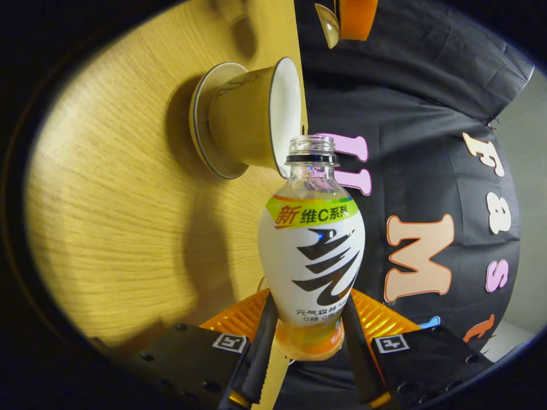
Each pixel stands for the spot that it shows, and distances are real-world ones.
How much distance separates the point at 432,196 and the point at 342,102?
63.4cm

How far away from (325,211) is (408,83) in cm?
105.8

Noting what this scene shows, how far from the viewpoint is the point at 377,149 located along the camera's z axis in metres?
0.691

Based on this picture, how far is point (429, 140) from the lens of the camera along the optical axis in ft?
2.007

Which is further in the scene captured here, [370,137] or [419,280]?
[370,137]

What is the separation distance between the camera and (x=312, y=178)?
9.6 centimetres

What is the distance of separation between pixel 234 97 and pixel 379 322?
159 mm

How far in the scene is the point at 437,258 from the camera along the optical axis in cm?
54.1

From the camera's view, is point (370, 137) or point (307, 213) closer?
point (307, 213)

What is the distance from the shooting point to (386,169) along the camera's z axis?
68.1 cm

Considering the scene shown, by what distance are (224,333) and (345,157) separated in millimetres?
799

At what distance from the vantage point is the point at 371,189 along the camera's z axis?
2.270ft

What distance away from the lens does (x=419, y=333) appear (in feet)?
0.164

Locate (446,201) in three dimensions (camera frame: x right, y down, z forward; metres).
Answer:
(0.748, -0.020, 0.575)

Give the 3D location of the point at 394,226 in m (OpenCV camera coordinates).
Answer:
(0.473, 0.098, 0.641)

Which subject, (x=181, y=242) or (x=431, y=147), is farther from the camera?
(x=431, y=147)

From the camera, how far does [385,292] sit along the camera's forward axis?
56.4 centimetres
